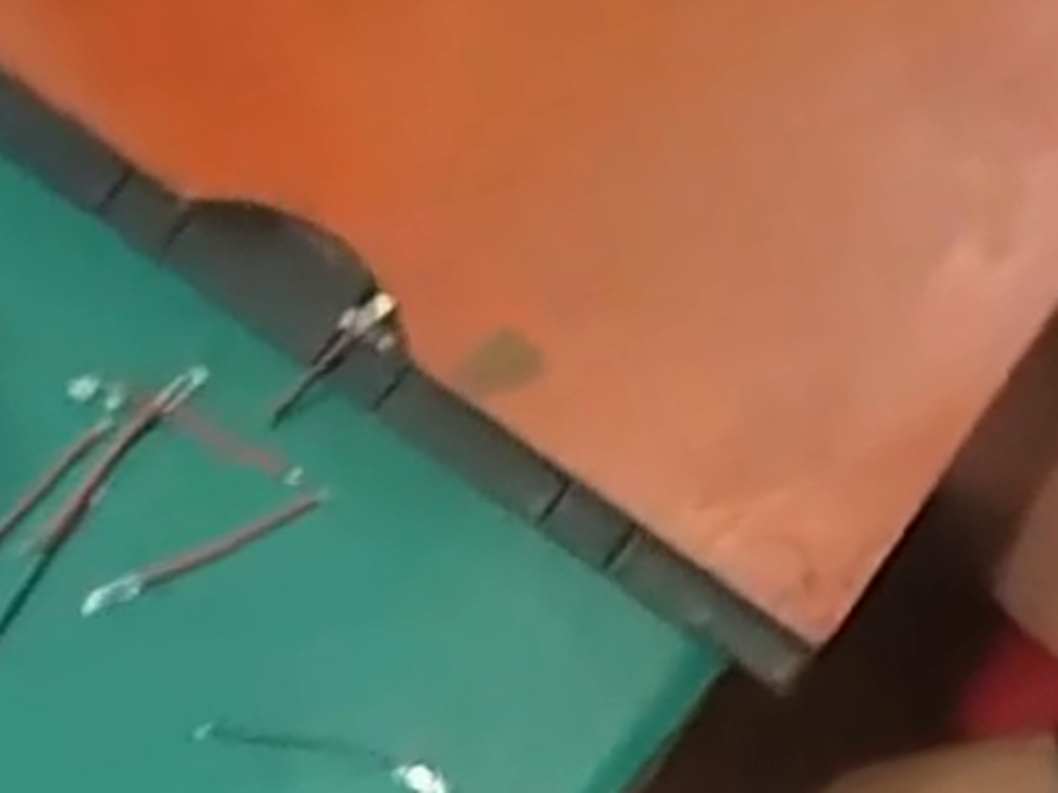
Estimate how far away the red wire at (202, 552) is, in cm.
35.5
